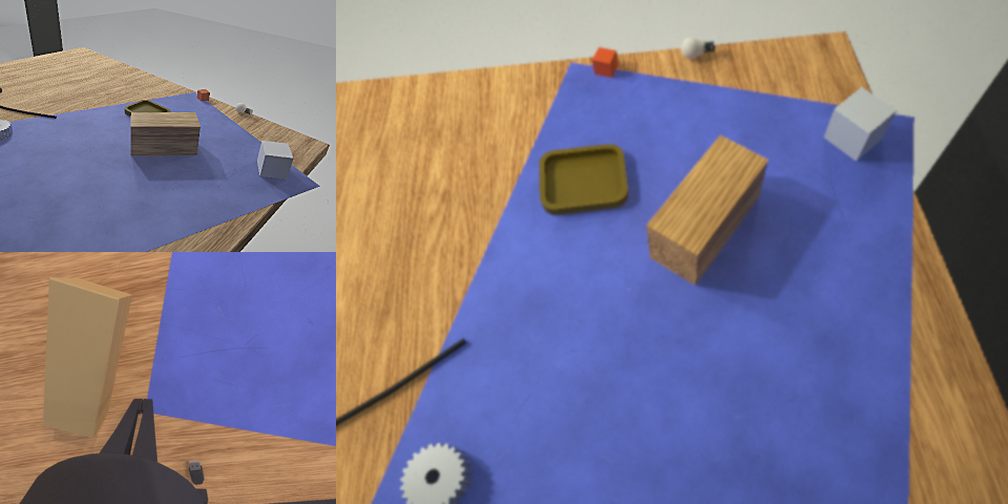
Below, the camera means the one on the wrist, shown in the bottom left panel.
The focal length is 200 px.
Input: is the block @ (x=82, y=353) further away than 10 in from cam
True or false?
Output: False.
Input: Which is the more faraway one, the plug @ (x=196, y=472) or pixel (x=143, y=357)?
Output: The plug @ (x=196, y=472).
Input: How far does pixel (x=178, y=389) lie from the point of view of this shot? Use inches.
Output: 7.6 in.
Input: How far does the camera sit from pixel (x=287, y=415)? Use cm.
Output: 20.3 cm.
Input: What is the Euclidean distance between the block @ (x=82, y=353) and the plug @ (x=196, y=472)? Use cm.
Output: 18.1 cm.
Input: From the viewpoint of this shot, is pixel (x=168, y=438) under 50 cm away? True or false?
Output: True.
